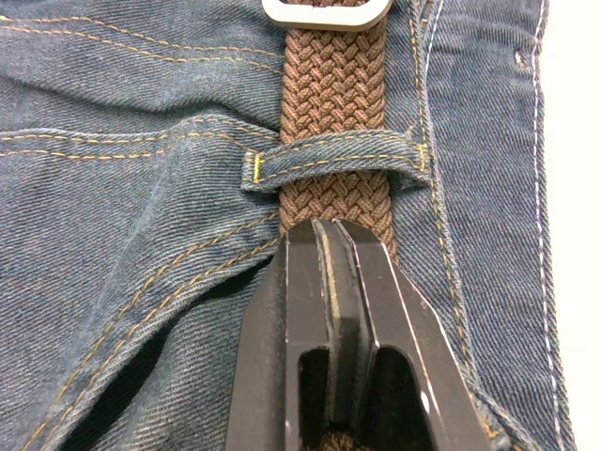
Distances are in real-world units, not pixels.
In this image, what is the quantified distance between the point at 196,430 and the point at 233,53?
4.06 inches

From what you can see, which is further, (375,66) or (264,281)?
(375,66)

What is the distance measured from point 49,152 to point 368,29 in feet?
0.334

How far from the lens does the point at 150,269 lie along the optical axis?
86 mm

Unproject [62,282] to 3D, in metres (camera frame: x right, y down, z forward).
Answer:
(-0.062, 0.016, 0.097)

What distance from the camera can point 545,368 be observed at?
8.5cm

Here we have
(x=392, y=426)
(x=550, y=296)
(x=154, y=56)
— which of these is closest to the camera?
(x=392, y=426)

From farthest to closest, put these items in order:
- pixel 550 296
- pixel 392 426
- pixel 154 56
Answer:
pixel 154 56 → pixel 550 296 → pixel 392 426

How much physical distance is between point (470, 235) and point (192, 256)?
7.2 cm

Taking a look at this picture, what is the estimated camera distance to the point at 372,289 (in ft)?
0.205

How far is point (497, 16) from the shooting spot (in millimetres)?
119

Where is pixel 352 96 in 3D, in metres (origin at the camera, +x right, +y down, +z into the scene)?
(0.015, -0.034, 0.101)

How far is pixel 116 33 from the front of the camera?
0.122 meters

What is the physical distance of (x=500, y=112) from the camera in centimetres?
11.0

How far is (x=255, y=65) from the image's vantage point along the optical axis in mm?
114

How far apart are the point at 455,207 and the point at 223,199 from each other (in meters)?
0.063

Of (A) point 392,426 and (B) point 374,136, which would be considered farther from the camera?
(B) point 374,136

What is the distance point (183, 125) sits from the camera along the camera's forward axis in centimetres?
10.7

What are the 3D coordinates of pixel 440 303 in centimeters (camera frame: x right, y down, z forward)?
(3.5, 2.0, 9.0)

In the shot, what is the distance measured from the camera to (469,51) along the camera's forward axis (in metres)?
0.116

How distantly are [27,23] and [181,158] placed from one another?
82 millimetres
